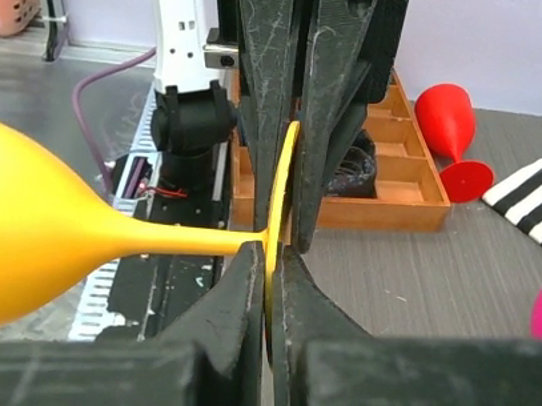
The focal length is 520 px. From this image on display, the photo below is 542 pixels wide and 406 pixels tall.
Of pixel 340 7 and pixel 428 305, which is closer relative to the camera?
pixel 340 7

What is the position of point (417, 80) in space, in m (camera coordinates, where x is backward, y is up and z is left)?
(-0.900, 0.213, -0.255)

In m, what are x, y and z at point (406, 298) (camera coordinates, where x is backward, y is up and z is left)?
(-0.581, -0.106, -0.151)

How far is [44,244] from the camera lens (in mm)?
146

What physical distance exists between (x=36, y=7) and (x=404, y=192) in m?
0.69

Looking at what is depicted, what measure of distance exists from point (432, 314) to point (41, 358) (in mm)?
580

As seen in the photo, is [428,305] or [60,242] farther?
[428,305]

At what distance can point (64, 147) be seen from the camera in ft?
2.25

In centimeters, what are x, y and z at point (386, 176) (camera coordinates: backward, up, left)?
(-70.0, 3.6, -15.5)

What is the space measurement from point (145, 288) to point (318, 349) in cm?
53.8

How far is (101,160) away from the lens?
665 mm

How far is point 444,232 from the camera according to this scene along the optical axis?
0.66 meters

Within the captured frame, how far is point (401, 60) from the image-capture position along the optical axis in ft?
2.87

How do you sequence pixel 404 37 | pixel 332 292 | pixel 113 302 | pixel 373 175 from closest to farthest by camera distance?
pixel 113 302 → pixel 332 292 → pixel 373 175 → pixel 404 37

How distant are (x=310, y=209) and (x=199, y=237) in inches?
1.44

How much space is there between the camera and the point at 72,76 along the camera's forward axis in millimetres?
799

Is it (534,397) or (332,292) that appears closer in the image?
(534,397)

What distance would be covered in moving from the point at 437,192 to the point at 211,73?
12.32 inches

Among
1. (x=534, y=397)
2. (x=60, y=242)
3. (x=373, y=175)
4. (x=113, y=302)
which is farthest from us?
(x=373, y=175)

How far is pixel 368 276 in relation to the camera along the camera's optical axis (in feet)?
1.96

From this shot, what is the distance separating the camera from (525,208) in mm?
694

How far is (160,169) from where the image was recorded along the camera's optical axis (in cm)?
65.2
